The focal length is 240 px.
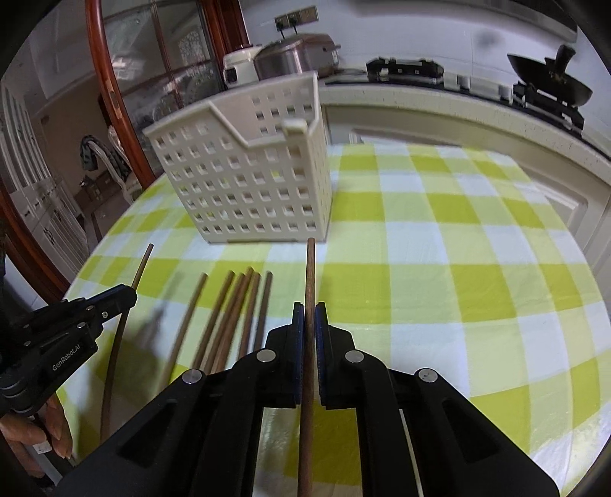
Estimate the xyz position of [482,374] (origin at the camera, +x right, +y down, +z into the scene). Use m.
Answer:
(0.120, 0.083, 0.111)

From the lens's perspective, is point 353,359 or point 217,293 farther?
point 217,293

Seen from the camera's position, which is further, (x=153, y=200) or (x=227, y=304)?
(x=153, y=200)

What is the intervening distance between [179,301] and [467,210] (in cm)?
32.7

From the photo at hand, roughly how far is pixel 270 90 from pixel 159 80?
3.895 feet

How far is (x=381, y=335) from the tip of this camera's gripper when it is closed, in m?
0.06

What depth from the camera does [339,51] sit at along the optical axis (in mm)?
778

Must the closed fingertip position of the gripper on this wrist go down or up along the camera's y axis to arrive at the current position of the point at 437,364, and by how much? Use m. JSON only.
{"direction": "down", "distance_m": 0.038}

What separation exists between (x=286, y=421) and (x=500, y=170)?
0.44 m

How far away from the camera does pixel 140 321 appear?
0.641 ft

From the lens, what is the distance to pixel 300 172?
6.89 inches

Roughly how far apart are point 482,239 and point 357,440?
0.694 feet

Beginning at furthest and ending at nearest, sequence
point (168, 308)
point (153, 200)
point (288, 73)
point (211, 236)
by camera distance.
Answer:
1. point (288, 73)
2. point (153, 200)
3. point (211, 236)
4. point (168, 308)

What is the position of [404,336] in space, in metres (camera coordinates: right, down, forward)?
(0.068, 0.058, 0.148)

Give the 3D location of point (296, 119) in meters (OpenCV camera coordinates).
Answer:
(-0.010, -0.133, 0.208)

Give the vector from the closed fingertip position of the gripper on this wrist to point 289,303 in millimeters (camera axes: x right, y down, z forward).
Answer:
(-15, 4, 56)

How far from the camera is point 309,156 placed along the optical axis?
0.530 ft

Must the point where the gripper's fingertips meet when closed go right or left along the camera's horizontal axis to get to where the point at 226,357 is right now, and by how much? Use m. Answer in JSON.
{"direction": "left", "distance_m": 0.062}

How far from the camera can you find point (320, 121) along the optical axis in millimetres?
181

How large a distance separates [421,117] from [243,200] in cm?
40.4

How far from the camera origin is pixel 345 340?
0.09 metres

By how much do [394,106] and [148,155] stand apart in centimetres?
112.7

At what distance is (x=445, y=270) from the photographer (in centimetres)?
17.8

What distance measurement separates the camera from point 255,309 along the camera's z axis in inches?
7.35

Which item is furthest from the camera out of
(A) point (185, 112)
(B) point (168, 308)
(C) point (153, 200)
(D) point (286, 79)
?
(C) point (153, 200)

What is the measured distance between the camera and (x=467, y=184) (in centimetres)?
25.9

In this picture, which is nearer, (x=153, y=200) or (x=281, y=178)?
(x=281, y=178)
